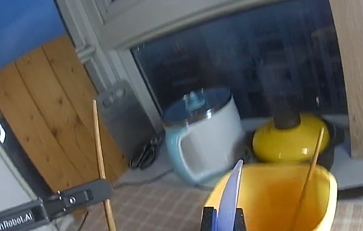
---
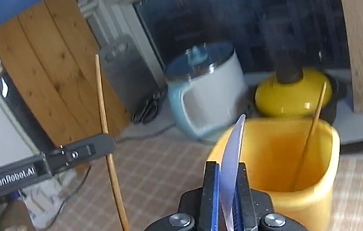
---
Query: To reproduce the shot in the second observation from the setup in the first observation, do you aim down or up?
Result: down
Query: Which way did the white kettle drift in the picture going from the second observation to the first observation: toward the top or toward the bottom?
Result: toward the bottom
